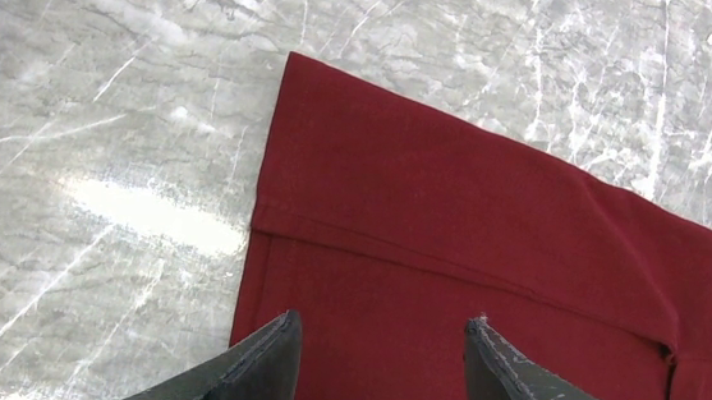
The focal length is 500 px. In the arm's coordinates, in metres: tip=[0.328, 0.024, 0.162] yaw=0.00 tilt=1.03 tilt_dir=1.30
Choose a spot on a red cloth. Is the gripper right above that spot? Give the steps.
Red cloth: pixel (407, 221)
Spot straight below the gripper: (286, 320)
Error right in the picture: about 0.073 m
Error up in the picture: about 0.061 m
Picture right, in the arm's axes = (cos(yaw), sin(yaw)) = (cos(0.00), sin(0.00)) = (1.000, 0.000)
Picture up, in the arm's axes = (-sin(yaw), cos(yaw)) = (0.000, 1.000)
Move = error right * picture right + error up * picture up = 0.073 * (1.000, 0.000) + 0.061 * (0.000, 1.000) = (0.073, 0.061) m
Goal = tip + move = (0.328, 0.024) + (0.073, 0.061) = (0.401, 0.085) m
Length of the move = sqrt(0.073^2 + 0.061^2) = 0.095 m
Lined up (within 0.02 m)? 0.095 >= 0.02, so no
